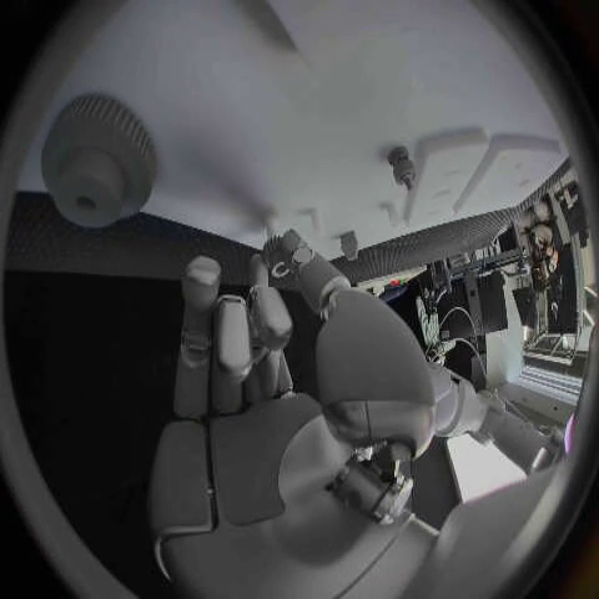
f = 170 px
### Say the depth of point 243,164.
Depth: 7.7 centimeters.

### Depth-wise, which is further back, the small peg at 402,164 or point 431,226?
Point 431,226.

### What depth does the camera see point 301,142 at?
It's 7.1 centimeters away.

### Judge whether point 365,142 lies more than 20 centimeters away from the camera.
no

